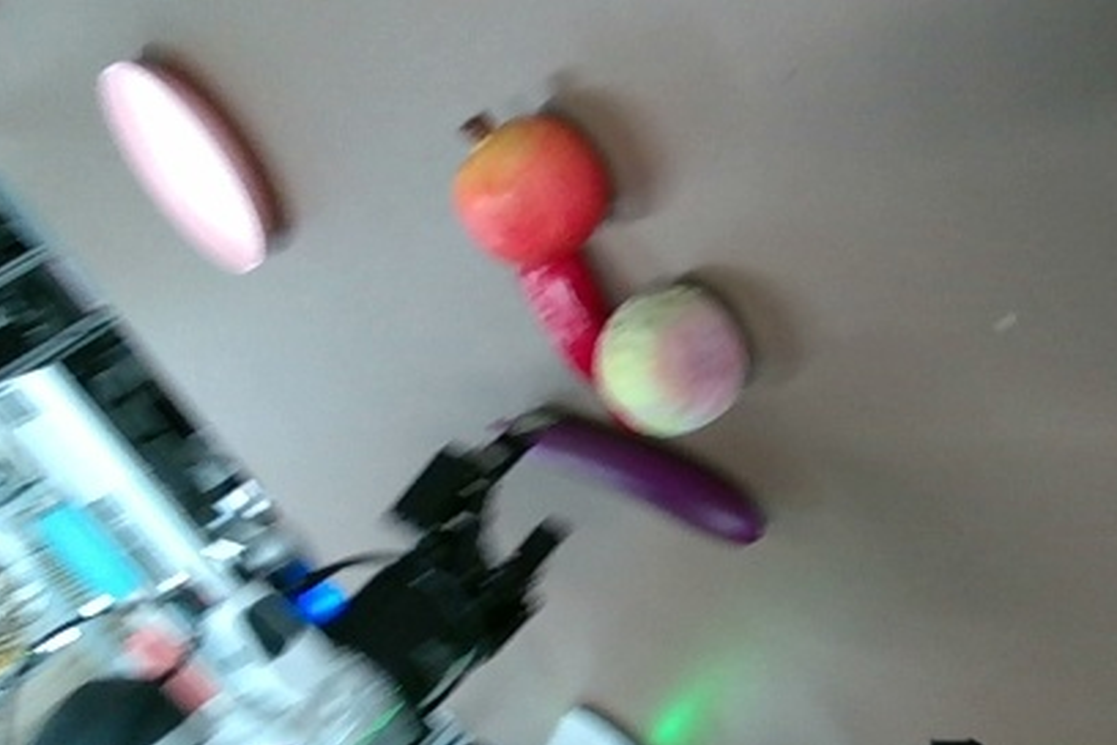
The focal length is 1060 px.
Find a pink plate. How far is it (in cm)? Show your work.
Location: (187, 165)
Endpoints: (118, 62), (268, 254)
Size in pixels = √((268 - 118)² + (254 - 62)²) = 244 px
Real size ≈ 19.5 cm
Depth = focal length × real size / size in pixels = 1060 × 19.5 / 244 = 84.7 cm
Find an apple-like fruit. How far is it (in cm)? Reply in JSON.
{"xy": [672, 360], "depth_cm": 54.1}
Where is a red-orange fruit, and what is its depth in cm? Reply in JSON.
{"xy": [532, 187], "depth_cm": 53.4}
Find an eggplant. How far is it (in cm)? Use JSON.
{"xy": [655, 486], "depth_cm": 68.9}
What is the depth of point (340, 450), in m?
1.20
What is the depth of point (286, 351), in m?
1.11
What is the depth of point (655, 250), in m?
0.59
